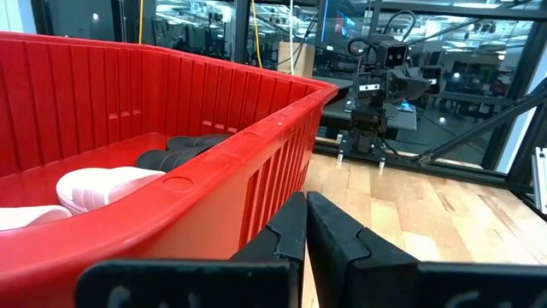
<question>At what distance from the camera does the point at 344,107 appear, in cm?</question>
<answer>112.5</answer>
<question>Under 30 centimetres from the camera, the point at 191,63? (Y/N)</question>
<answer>N</answer>
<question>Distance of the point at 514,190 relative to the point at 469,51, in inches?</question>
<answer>127.0</answer>
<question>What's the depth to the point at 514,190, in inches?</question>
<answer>25.9</answer>
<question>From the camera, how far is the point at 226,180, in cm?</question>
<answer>10.9</answer>
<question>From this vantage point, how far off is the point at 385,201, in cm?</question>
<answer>54.4</answer>
